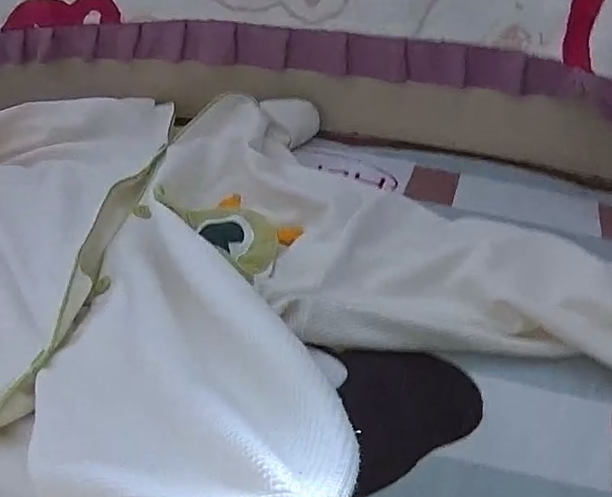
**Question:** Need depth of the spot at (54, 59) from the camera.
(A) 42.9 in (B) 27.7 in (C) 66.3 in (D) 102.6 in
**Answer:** (B)

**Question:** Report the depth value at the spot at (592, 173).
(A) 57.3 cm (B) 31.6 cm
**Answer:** (A)

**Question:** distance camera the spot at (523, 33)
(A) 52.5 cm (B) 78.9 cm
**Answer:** (A)

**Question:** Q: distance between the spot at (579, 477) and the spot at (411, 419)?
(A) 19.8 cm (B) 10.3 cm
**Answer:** (B)

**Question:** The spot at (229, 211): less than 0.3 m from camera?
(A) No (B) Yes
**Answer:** (A)

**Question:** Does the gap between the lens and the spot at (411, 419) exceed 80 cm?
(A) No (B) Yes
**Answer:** (A)

